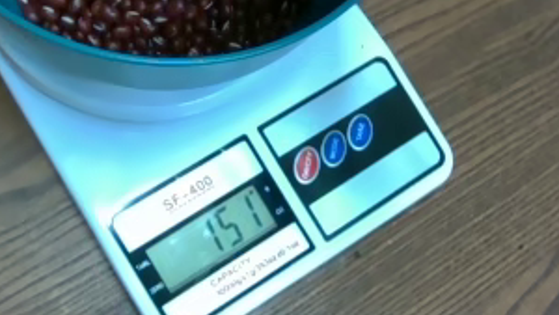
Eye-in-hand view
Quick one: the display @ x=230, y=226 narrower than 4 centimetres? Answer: yes
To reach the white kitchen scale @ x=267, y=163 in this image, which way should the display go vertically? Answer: up
